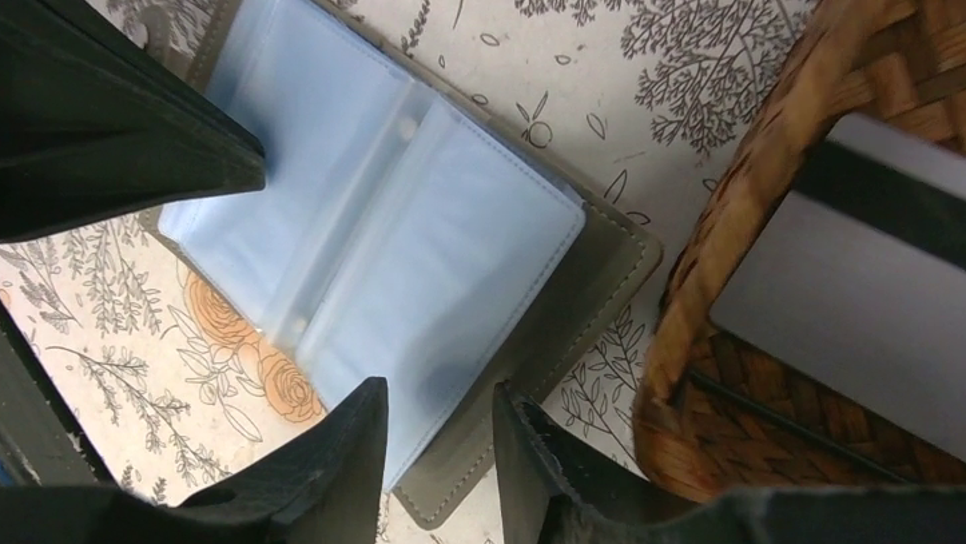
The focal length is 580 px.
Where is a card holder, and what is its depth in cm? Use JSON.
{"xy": [388, 255], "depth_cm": 16.9}
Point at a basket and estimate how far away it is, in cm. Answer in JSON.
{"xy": [895, 58], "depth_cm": 12.1}
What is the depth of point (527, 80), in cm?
15.5
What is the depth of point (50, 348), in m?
0.258
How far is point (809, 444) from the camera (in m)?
0.140
